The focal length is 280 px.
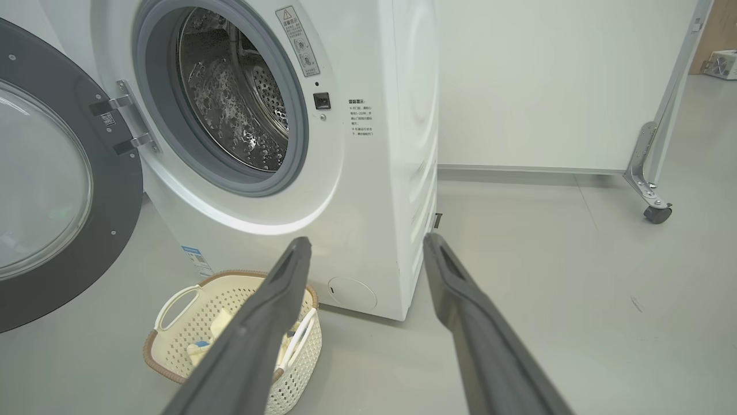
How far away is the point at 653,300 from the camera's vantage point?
22.97 inches

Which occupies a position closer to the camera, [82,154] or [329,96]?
[329,96]

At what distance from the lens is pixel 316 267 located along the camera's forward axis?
1.878 ft

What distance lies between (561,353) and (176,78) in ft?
2.875

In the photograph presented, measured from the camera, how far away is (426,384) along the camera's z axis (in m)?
0.512

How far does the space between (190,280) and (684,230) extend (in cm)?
137.2

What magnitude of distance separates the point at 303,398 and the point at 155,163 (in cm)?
54.1

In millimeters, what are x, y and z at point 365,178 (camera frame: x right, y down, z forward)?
(-2, -42, 414)

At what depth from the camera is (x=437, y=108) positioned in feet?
2.258

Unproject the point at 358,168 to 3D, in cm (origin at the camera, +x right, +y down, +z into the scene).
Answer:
(-1.2, -5.6, 40.7)

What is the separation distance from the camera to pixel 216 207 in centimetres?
60.7

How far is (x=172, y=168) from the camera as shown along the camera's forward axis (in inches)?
22.79

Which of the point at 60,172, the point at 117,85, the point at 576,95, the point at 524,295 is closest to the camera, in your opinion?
the point at 60,172

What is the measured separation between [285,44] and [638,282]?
33.46 inches

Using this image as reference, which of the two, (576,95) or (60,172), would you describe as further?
(576,95)

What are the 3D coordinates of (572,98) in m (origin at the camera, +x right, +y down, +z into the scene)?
(0.601, -0.320, 0.824)

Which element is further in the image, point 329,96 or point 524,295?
point 524,295

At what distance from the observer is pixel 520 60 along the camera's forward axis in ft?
2.653

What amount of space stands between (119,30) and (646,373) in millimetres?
1035

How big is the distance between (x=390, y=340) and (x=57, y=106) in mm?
695

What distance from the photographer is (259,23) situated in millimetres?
354

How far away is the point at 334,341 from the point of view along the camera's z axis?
23.81 inches

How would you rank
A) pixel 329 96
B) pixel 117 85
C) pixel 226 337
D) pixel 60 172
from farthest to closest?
pixel 117 85
pixel 60 172
pixel 329 96
pixel 226 337
